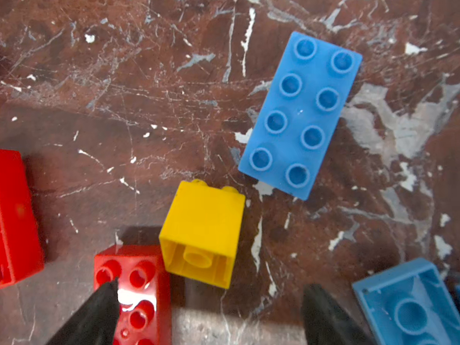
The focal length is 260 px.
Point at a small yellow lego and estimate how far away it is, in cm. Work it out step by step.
Position in the image: (199, 234)
Edges: (190, 278), (210, 187)
Span in pixels = √((210 - 190)² + (278 - 187)²) = 93 px
Physical span ≈ 4.2 cm
Distance from the camera = focal length × physical span / span in pixels = 260 × 4.2 / 93 = 11.7 cm
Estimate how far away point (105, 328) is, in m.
0.083
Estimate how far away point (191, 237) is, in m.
0.106
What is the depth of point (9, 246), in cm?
12.6
